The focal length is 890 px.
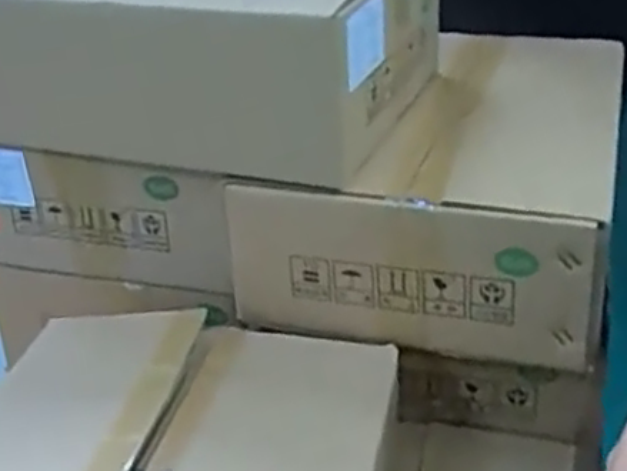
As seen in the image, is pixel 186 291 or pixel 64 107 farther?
pixel 186 291

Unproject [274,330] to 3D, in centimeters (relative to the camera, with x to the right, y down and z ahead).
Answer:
(-3.5, 8.5, 80.8)

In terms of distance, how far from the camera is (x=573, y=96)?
39.65 inches

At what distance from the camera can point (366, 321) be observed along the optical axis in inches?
30.36

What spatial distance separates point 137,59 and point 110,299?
292mm

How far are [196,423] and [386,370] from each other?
0.160 metres

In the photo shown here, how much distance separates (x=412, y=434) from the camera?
2.834 feet

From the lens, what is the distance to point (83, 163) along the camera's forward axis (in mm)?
818

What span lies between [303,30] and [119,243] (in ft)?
1.045

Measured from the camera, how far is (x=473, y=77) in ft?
3.304

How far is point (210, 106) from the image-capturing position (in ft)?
2.408

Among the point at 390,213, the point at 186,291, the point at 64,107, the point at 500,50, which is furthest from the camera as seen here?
the point at 500,50

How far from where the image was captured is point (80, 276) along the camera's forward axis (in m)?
0.909

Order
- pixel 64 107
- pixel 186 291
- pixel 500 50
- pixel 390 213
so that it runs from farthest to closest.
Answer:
pixel 500 50 > pixel 186 291 > pixel 64 107 > pixel 390 213

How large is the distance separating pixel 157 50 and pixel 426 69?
0.333 metres

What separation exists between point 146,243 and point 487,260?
0.337m

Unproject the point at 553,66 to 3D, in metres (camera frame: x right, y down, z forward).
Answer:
(0.271, -0.191, 0.993)

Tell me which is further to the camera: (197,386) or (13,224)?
(13,224)

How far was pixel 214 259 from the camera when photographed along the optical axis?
32.98 inches

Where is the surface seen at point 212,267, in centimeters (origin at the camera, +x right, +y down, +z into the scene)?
(-9.5, 3.0, 84.3)

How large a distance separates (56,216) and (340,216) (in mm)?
312

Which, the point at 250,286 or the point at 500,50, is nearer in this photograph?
the point at 250,286

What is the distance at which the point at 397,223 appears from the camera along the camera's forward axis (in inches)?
28.01
